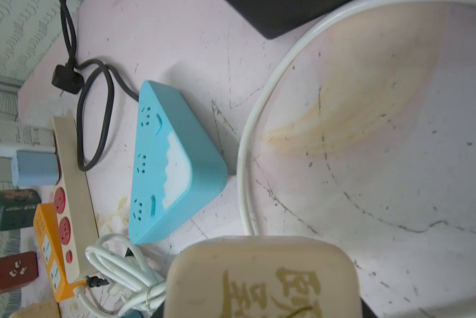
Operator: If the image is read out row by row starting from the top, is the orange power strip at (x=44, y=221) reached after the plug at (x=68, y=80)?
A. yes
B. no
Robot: A
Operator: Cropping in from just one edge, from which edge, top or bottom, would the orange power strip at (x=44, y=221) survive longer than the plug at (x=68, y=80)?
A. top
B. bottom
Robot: A
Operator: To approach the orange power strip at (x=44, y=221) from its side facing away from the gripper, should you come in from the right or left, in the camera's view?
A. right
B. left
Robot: B
